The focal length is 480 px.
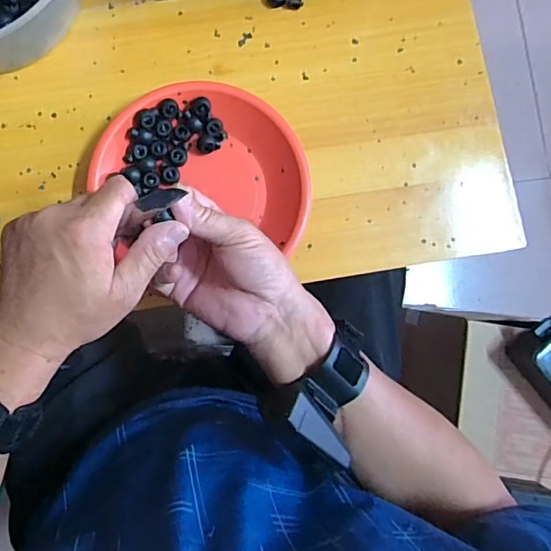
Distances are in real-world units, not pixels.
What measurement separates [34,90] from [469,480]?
1.596 feet

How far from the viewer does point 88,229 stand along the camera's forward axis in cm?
28.1

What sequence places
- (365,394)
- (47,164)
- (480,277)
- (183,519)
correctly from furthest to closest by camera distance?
(480,277)
(47,164)
(365,394)
(183,519)

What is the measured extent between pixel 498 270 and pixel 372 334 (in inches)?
23.82

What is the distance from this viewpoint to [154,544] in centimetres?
29.4

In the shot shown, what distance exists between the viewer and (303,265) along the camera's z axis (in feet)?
1.522

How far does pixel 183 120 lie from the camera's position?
42.8cm

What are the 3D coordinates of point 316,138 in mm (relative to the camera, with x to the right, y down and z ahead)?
(36, -134, 464)

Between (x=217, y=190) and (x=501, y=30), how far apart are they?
0.859 metres

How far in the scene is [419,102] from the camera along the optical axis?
18.91 inches

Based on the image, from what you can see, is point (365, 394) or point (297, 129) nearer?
point (365, 394)

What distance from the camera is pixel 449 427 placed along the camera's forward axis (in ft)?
1.317

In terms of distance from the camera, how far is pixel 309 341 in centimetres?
35.4

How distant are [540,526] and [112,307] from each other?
1.002 ft

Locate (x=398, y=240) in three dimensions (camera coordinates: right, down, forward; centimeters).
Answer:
(11.1, -3.6, 47.7)

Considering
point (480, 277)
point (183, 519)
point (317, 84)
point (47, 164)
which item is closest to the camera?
point (183, 519)

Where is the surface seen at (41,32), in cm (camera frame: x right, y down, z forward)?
(-21.8, -22.8, 39.6)

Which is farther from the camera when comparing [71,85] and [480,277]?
[480,277]

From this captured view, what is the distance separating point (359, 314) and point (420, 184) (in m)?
0.137

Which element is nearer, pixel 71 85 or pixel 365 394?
pixel 365 394

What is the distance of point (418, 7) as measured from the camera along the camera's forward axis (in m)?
0.477

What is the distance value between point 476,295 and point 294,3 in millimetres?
724

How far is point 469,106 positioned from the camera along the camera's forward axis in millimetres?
486
